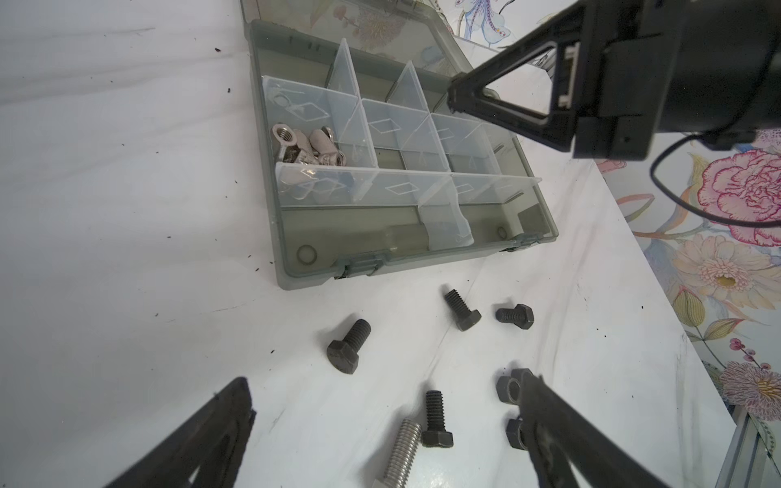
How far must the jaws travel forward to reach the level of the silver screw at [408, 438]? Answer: 0.049 meters
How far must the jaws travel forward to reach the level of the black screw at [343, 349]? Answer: 0.071 meters
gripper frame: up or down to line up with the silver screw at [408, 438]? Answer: Down
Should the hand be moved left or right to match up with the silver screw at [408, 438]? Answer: Right
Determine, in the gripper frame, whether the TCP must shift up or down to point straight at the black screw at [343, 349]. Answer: Down
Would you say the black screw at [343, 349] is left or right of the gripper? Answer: Left
